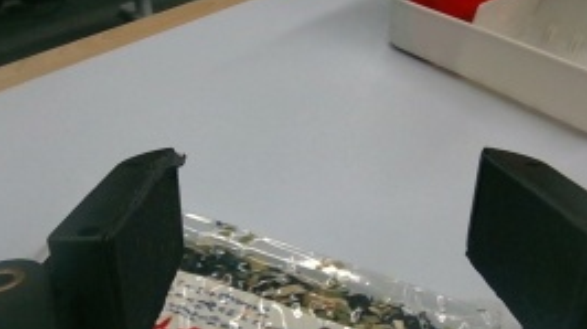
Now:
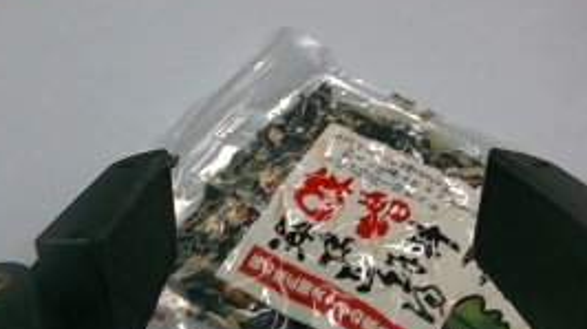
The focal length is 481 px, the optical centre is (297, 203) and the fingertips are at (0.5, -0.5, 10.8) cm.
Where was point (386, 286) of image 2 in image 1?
out of view
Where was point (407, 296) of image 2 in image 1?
out of view
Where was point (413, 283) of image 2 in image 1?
out of view
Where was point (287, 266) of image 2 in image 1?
out of view
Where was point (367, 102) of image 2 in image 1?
[190, 233]
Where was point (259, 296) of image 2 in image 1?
out of view
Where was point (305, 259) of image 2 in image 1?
out of view
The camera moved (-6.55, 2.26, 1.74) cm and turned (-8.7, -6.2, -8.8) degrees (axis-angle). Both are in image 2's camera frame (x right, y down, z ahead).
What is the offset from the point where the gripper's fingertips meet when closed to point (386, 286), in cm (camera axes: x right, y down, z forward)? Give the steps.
In image 1: out of view, so can't triangulate
Estimated depth ≈ 18.9 cm
Right of the camera = (x − centre x) × depth / focal length = (386 − 297) × 18.9 / 481 = 3.5 cm
Down from the camera = (y − centre y) × depth / focal length = (286 − 203) × 18.9 / 481 = 3.3 cm
Offset = (right, down, depth) − fingertips = (3.5, 3.3, 18.9) − (0.5, -0.5, 10.8) = (3.0, 3.8, 8.1) cm
Would the fingertips close on that exact spot? no
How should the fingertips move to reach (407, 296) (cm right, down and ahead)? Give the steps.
In image 1: out of view, so can't triangulate
Estimated depth ≈ 18.6 cm
Right of the camera = (x − centre x) × depth / focal length = (407 − 297) × 18.6 / 481 = 4.3 cm
Down from the camera = (y − centre y) × depth / focal length = (296 − 203) × 18.6 / 481 = 3.6 cm
Offset = (right, down, depth) − fingertips = (4.3, 3.6, 18.6) − (0.5, -0.5, 10.8) = (3.8, 4.1, 7.8) cm
Would the fingertips close on that exact spot? no
